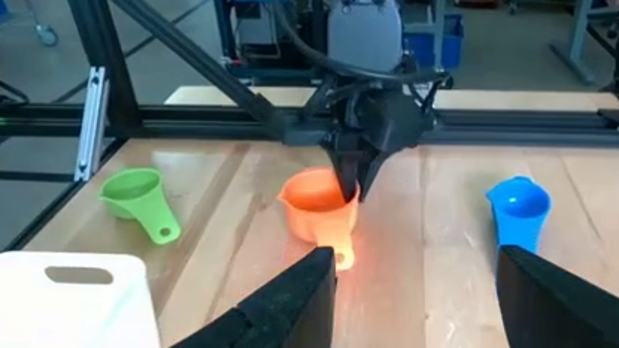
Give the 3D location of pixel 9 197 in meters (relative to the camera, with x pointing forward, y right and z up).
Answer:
(2.265, -1.297, -0.106)

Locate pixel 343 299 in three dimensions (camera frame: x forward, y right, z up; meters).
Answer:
(0.441, 0.032, -0.115)

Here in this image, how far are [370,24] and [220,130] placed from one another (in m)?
0.385

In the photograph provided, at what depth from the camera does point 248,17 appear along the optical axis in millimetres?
2709

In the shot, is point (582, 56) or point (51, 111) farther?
point (582, 56)

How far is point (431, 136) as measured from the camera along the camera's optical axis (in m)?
0.654

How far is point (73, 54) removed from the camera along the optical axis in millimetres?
3607

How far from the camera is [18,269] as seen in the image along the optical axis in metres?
0.410

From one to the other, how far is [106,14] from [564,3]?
4302 mm

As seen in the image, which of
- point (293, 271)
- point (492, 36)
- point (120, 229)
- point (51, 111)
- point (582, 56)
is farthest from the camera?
point (492, 36)

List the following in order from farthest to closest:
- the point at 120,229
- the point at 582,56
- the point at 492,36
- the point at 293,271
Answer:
the point at 492,36 > the point at 582,56 > the point at 120,229 > the point at 293,271

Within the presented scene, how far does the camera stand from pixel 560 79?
105.53 inches

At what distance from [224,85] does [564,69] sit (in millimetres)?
2790

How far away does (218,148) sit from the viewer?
0.694m

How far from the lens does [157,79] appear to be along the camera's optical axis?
2934mm

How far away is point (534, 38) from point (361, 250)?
3.422 meters

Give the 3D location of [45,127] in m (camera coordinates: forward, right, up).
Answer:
(0.764, -0.387, 0.068)

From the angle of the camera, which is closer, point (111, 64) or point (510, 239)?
point (510, 239)

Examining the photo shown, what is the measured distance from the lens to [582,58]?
2.925 metres

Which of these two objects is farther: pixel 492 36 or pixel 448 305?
pixel 492 36

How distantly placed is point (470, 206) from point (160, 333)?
13.51 inches

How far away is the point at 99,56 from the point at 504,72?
105.02 inches

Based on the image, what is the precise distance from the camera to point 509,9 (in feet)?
12.894
